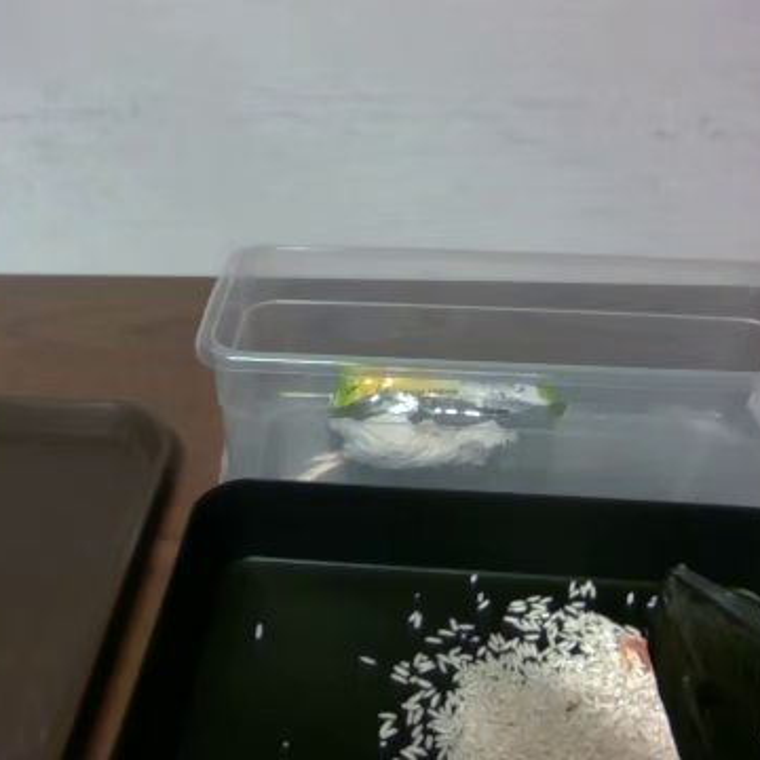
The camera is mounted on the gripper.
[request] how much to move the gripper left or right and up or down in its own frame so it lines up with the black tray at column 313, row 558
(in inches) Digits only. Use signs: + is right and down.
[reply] 0.1, 5.6
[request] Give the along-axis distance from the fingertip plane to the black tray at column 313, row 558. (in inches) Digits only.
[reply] 7.4
